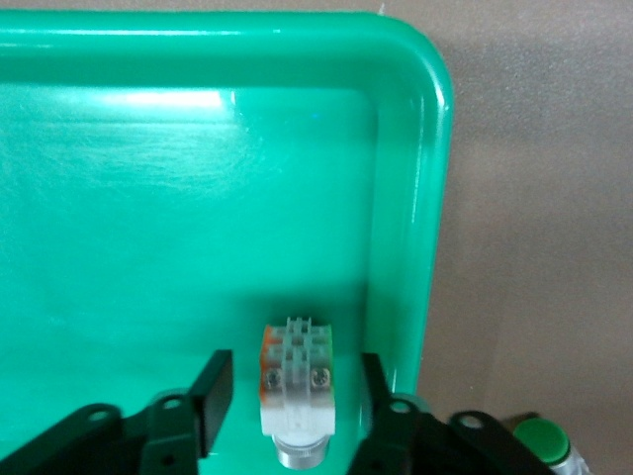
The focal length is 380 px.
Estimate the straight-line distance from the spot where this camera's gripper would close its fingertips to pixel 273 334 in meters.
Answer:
0.024

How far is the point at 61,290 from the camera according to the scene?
0.584 feet

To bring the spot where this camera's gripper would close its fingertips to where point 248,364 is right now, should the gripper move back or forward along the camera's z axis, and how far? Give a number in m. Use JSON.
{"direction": "forward", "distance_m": 0.026}

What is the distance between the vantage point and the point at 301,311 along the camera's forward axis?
0.178 metres

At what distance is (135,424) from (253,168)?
9.7 cm

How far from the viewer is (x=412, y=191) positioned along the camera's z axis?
134mm

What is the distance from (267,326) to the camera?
0.173 m

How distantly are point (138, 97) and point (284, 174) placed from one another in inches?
2.45

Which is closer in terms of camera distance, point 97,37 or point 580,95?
point 97,37

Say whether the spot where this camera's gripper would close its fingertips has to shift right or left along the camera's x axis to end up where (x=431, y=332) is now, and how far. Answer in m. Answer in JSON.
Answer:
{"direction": "right", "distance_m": 0.064}

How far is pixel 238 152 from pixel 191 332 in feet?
0.297

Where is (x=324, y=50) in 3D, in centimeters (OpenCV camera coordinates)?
(0.2, -5.8, 11.7)

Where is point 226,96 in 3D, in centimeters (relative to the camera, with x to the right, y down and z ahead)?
(-3.5, -5.5, 14.4)

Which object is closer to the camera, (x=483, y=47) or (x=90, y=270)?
(x=483, y=47)

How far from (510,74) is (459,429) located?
12.2 centimetres

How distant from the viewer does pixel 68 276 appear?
175 mm

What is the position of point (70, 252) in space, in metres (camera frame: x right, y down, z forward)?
(-0.112, 0.005, 0.171)

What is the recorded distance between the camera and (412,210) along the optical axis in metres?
0.136

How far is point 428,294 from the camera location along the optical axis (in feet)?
0.479

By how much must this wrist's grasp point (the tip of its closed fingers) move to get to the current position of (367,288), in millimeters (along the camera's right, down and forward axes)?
(32, -41, 8)

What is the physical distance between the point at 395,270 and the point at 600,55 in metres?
0.107

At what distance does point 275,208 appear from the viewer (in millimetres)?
160

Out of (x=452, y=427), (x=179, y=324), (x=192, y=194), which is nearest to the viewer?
(x=452, y=427)

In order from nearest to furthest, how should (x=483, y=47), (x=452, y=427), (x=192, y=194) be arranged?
1. (x=452, y=427)
2. (x=483, y=47)
3. (x=192, y=194)

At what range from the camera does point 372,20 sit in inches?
4.40

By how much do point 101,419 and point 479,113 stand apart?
160mm
